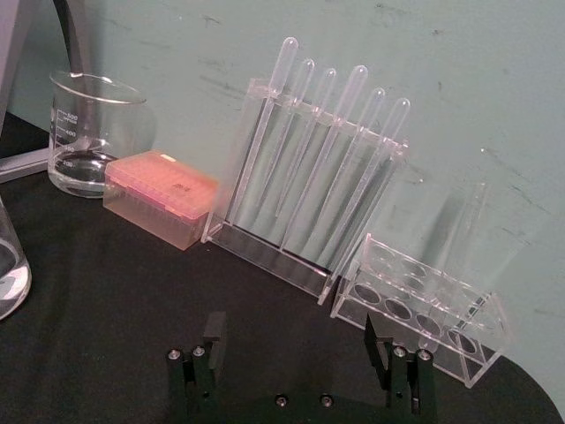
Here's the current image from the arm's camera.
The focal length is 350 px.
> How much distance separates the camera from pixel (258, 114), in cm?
About 39.7 centimetres from the camera.
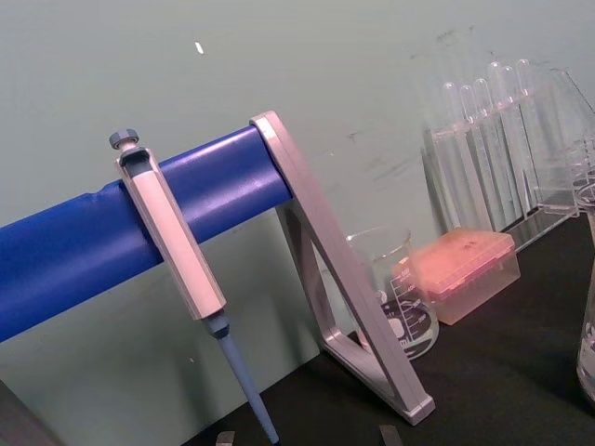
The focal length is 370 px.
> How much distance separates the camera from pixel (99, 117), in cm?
About 40.9 centimetres from the camera.
